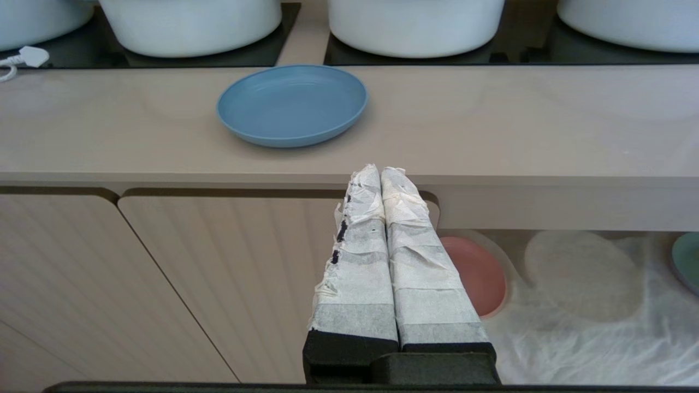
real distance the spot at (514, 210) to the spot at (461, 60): 29.2 cm
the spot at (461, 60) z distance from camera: 59.3 cm
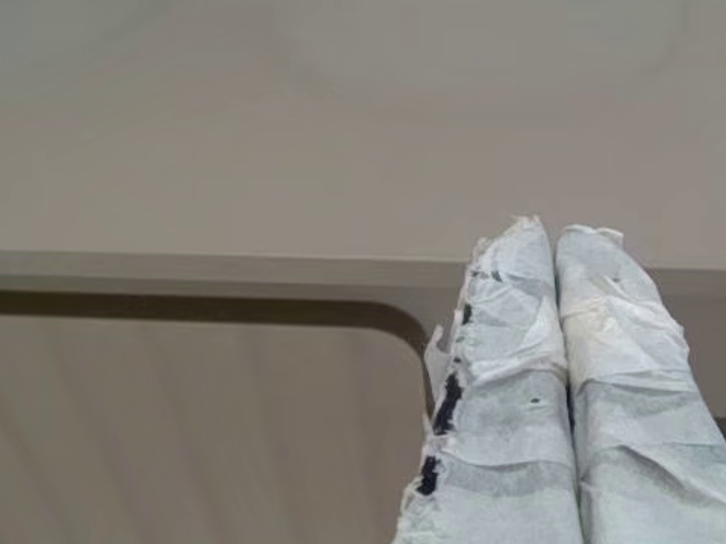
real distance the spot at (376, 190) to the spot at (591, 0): 19.1 cm
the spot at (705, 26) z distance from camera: 50.6 cm
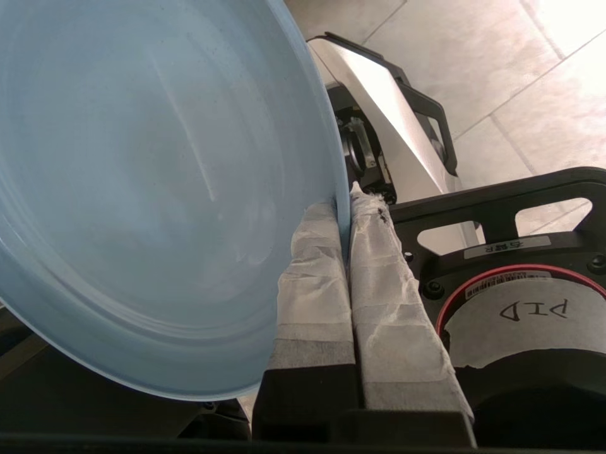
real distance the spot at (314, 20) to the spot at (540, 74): 54.9 cm
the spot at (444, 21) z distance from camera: 92.9 cm
